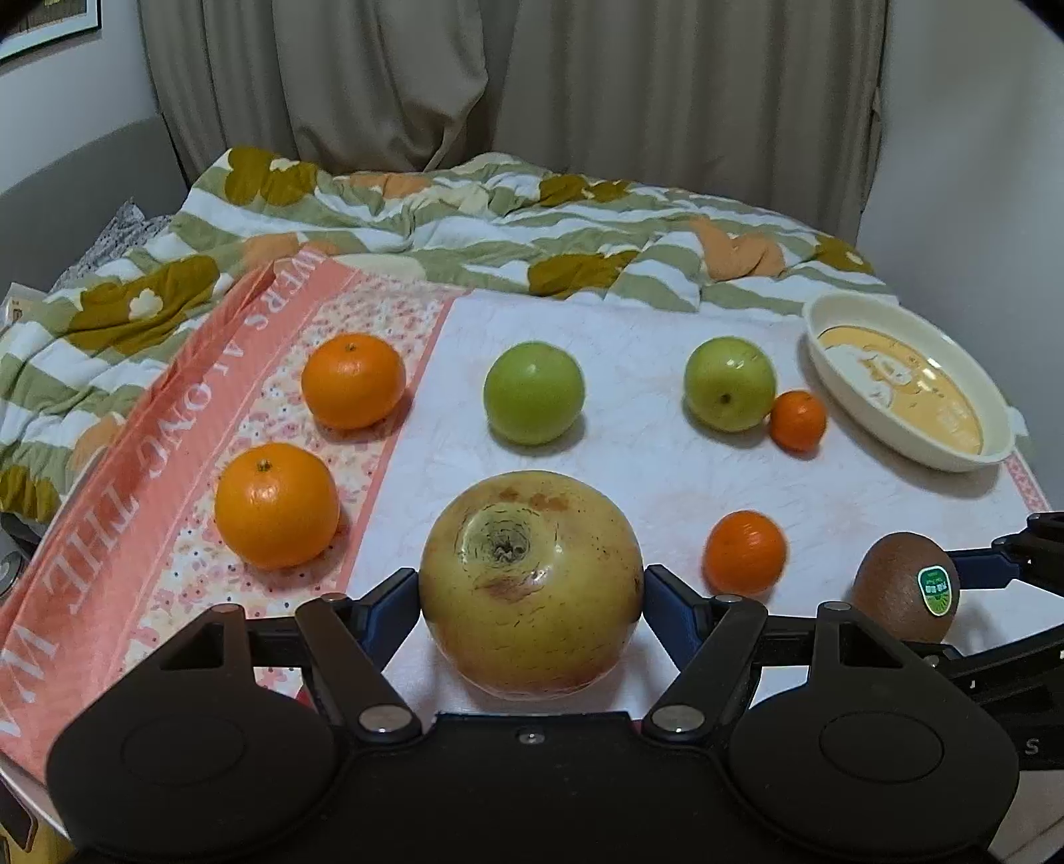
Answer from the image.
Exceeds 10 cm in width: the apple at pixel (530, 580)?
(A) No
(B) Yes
(A)
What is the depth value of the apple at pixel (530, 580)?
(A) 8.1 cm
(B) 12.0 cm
(B)
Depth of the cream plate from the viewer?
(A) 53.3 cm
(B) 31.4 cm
(B)
